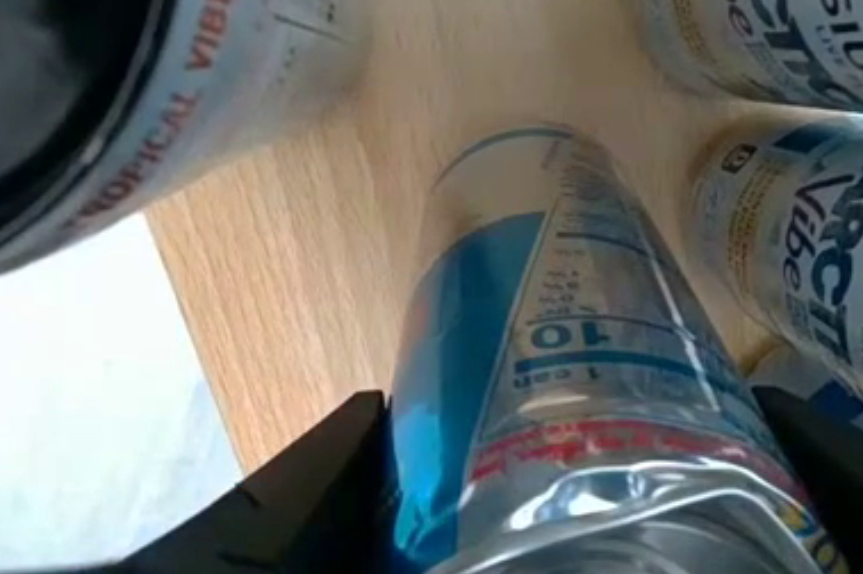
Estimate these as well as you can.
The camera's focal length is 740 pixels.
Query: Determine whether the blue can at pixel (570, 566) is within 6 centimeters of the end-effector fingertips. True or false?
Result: True.
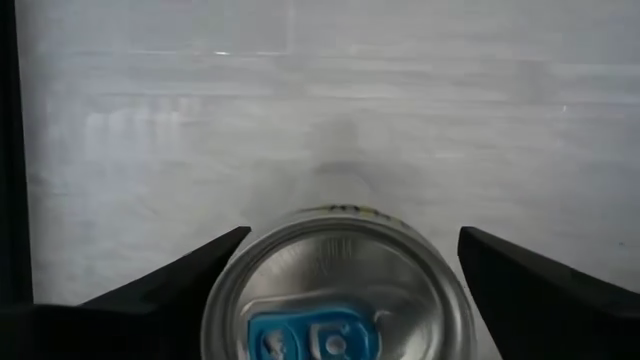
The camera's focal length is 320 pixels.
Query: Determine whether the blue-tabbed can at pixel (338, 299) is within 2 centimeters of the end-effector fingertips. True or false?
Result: False.
